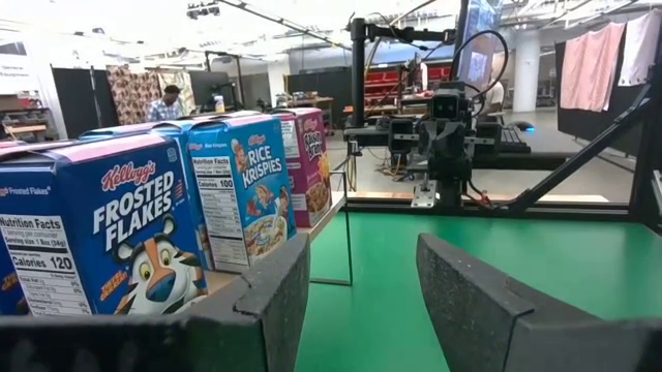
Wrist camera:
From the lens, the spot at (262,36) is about 5.00 m away.
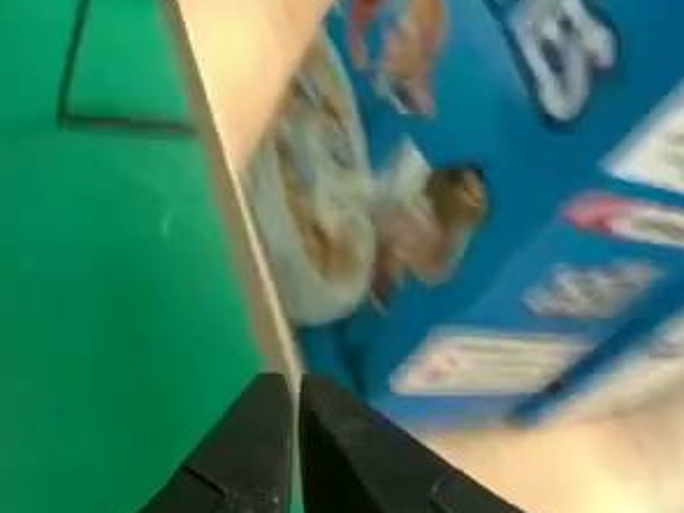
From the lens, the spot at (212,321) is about 0.34 m away.
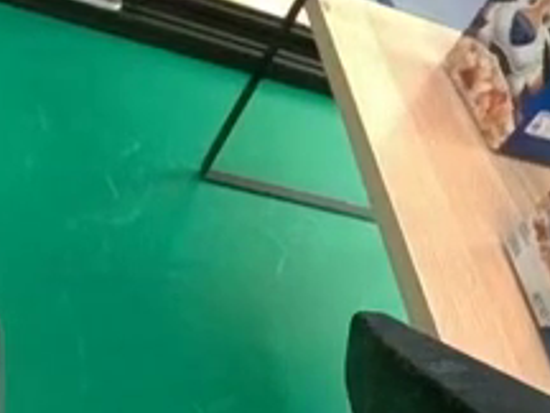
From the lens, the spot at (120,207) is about 0.48 m away.
